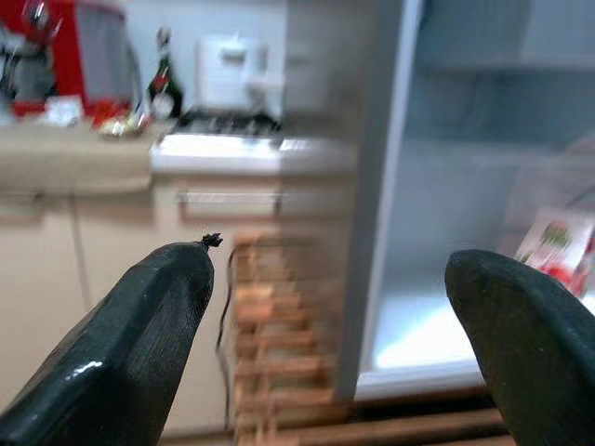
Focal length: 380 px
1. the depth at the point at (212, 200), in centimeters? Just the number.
73.0
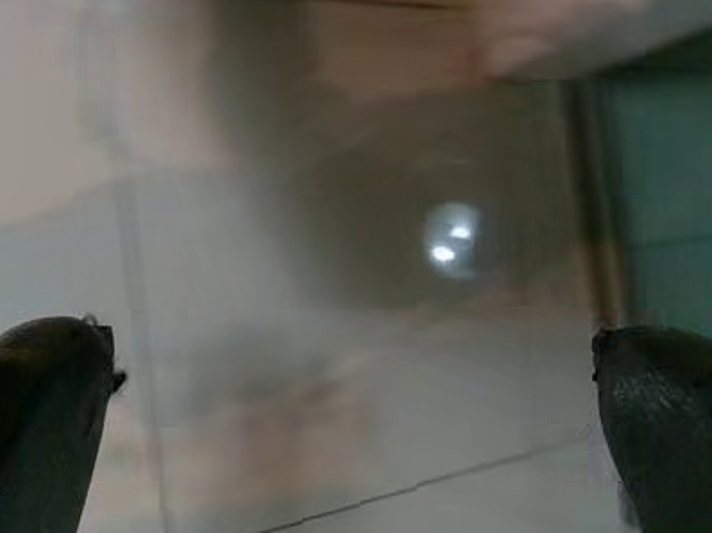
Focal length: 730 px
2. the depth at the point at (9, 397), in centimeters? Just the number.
6.9
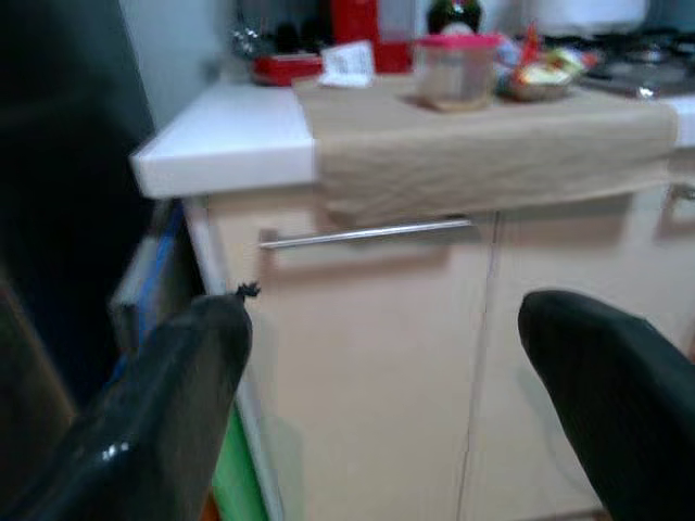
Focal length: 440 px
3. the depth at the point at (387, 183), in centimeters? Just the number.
39.6
